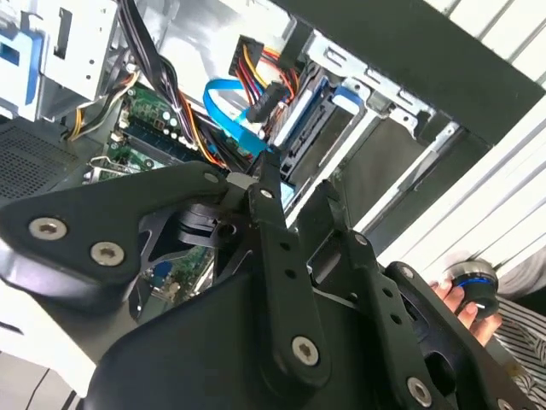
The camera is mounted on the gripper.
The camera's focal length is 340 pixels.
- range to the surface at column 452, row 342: 9.7 centimeters
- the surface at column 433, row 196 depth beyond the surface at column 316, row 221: 7.2 centimeters
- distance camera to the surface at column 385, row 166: 28.7 centimeters
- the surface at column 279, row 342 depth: 6.5 centimeters
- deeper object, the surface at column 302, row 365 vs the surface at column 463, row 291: The surface at column 463, row 291
